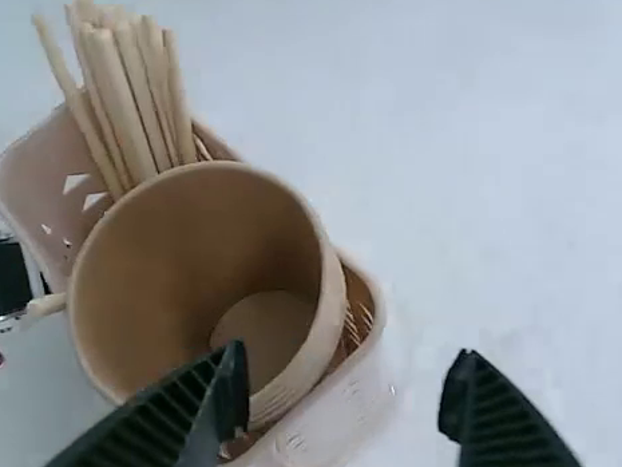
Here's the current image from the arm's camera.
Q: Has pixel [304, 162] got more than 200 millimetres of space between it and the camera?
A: yes
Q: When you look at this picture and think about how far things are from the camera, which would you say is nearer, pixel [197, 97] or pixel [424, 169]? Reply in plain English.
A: Of pixel [197, 97] and pixel [424, 169], the camera is closer to pixel [424, 169].
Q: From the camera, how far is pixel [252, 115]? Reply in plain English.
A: Judging by eye, pixel [252, 115] is 413 millimetres from the camera.
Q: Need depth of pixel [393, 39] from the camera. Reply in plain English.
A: Pixel [393, 39] appears at a camera distance of 419 millimetres.
